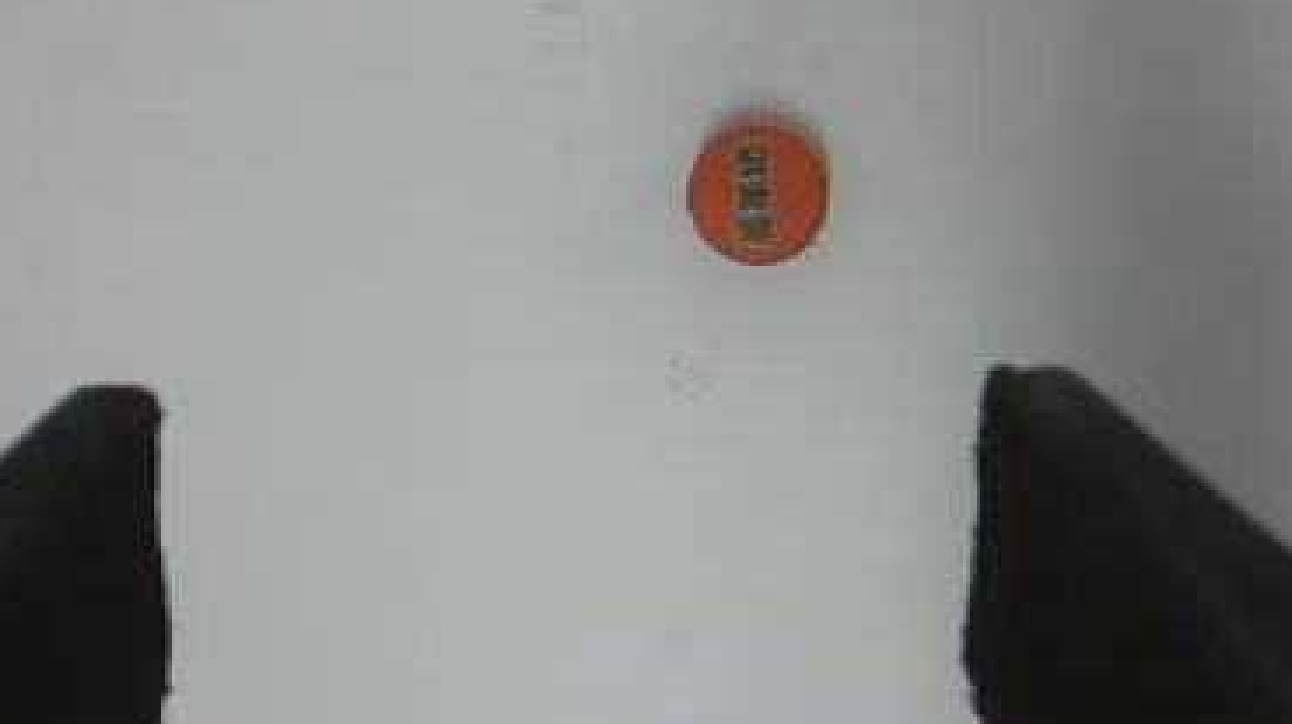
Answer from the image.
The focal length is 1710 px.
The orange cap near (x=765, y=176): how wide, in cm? It measures about 2.8 centimetres.
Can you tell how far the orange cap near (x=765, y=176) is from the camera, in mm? Somewhere near 348 millimetres.
